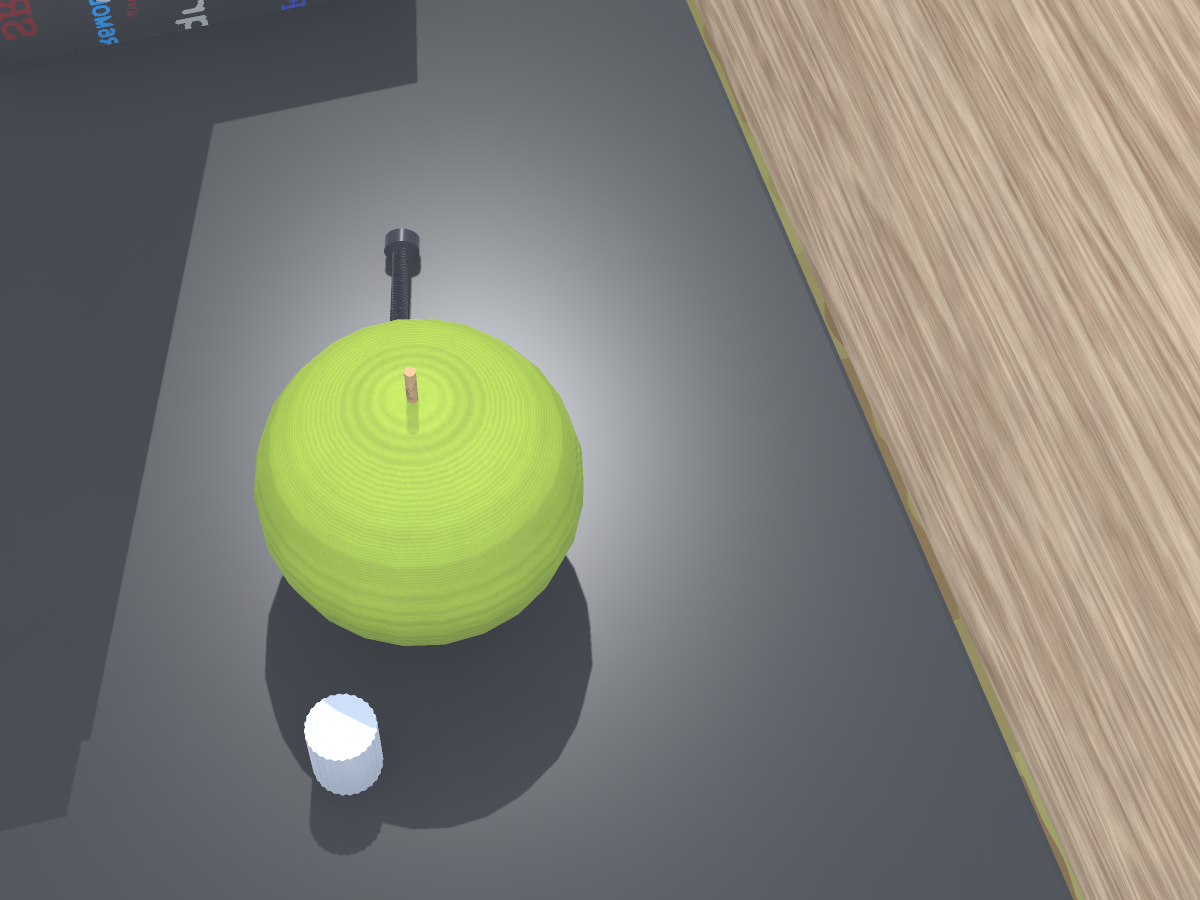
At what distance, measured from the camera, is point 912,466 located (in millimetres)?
1557

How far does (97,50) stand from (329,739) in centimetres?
23.9

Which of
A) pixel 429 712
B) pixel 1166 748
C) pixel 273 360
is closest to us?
pixel 429 712

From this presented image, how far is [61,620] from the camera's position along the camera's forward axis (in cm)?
45.3

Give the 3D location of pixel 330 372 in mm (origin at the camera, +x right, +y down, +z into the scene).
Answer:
(-59, -17, 416)

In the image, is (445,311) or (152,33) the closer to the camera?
(445,311)

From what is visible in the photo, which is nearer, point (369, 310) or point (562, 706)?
point (562, 706)

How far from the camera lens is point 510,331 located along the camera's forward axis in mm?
502

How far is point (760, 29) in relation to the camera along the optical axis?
169.2 cm

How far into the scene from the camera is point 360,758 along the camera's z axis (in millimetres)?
418

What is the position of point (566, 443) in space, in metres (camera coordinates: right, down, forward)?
(-0.007, -0.001, 0.424)

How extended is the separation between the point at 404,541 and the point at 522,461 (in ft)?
0.10

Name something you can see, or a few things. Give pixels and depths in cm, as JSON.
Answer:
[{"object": "cap", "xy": [344, 744], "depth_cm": 41.7}]

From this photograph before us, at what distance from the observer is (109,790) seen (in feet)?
1.42

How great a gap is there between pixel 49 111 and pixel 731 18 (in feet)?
4.26

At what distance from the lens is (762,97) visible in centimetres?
173.1

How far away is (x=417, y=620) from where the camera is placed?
414 millimetres

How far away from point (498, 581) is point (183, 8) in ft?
0.75
